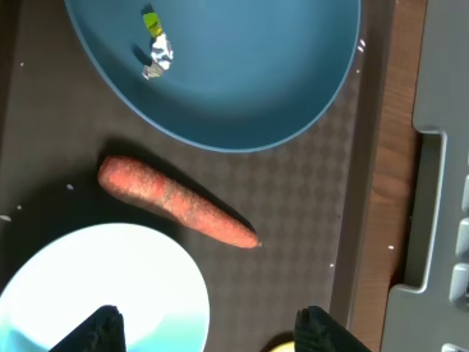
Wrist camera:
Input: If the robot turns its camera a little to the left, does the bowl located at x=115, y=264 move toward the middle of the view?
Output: yes
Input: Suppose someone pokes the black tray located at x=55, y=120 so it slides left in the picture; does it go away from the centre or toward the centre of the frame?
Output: away from the centre
